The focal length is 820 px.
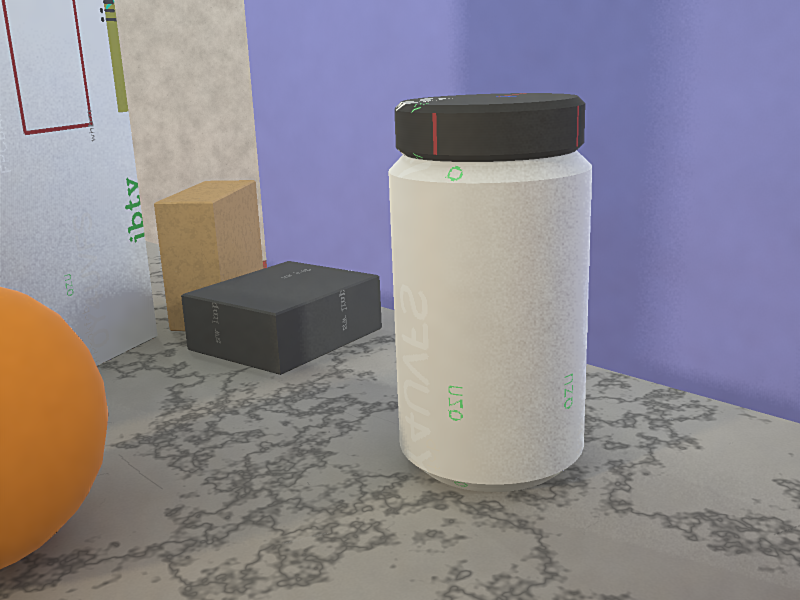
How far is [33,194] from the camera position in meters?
0.33

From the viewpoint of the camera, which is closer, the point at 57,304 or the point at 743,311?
the point at 57,304

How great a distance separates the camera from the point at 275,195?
0.76 meters

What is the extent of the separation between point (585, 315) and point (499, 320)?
0.108 feet

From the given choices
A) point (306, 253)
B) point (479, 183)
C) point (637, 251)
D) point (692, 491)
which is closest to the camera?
point (479, 183)

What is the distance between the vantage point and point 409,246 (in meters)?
0.23

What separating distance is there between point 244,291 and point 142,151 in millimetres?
2984

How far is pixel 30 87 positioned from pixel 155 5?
9.954 ft

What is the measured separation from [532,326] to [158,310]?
0.27m

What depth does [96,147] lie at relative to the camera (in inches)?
13.96

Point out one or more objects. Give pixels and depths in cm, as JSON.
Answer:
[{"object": "jar", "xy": [491, 286], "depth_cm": 22.5}]

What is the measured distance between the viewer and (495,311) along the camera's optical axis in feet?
0.75

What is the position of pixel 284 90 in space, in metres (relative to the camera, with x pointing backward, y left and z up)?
(-0.718, 0.101, 0.183)

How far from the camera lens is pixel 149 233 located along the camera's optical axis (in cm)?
324.2

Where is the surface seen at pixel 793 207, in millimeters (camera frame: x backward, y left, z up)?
(-430, -205, 48)

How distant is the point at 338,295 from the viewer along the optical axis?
0.37 m

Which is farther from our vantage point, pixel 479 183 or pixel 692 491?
pixel 692 491

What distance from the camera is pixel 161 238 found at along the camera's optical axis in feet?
1.30
